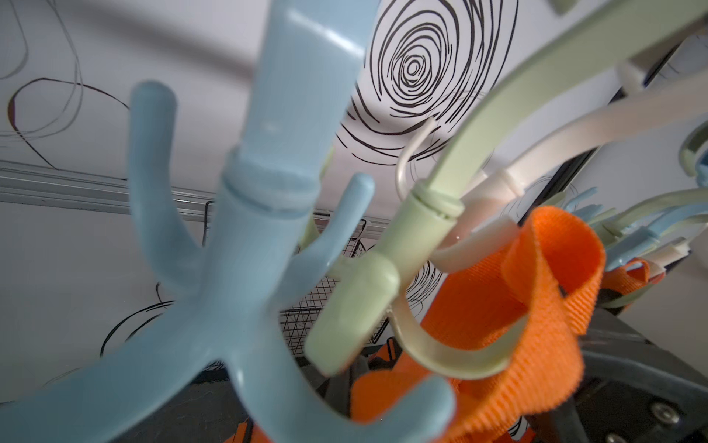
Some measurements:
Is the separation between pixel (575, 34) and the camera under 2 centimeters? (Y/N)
N

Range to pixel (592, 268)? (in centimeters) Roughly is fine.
Pixel (592, 268) appears at a camera distance of 8 centimeters.

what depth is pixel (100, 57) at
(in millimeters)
Looking through the camera, pixel (100, 57) is about 255 millimeters away.

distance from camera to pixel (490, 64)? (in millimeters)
In this image, the depth of pixel (490, 64) is roughly 407 millimeters.

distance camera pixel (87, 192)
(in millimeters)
From the lens, pixel (87, 192) is about 303 millimeters away.

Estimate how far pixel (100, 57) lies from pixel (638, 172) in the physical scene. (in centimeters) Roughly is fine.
Taking depth into account, pixel (638, 172) and pixel (100, 57) are 94 centimeters apart.

